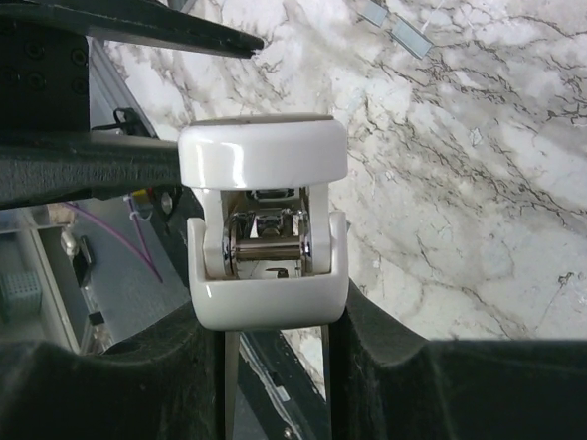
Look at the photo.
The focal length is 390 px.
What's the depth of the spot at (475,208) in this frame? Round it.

0.25 m

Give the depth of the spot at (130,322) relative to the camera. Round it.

0.75 m

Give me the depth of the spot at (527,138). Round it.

0.23 m

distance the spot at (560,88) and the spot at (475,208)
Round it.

0.08 m

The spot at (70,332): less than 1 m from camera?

nope

